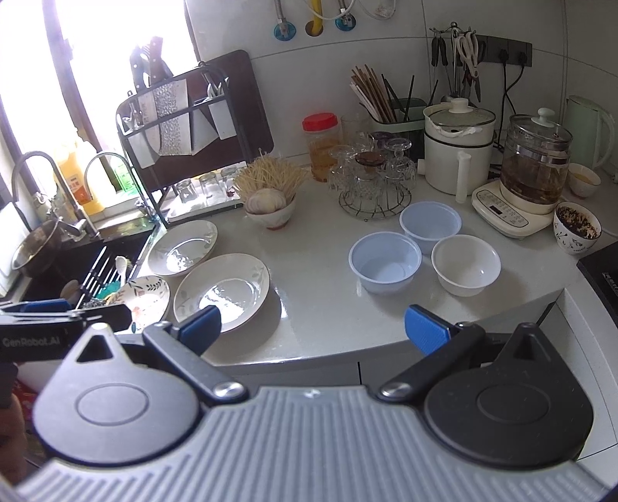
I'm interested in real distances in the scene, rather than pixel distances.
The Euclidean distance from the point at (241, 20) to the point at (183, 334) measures 30.5 inches.
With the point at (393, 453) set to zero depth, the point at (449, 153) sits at 20.6 inches.
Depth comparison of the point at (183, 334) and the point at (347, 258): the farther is the point at (347, 258).
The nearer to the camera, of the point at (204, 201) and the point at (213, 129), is the point at (213, 129).
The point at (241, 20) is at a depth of 22.3 inches.
